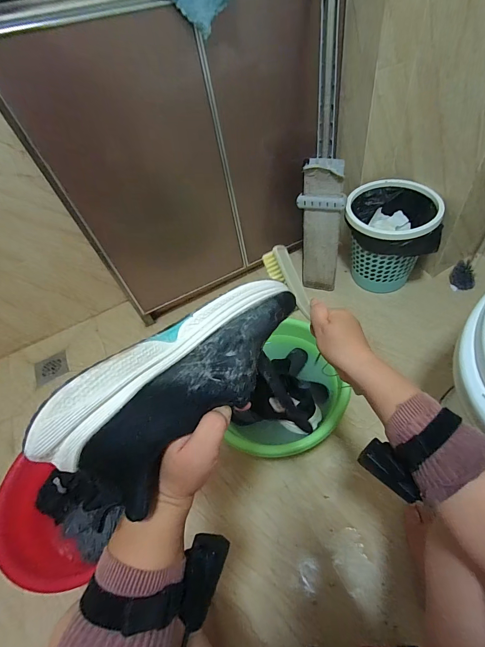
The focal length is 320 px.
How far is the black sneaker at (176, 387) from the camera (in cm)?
30.4
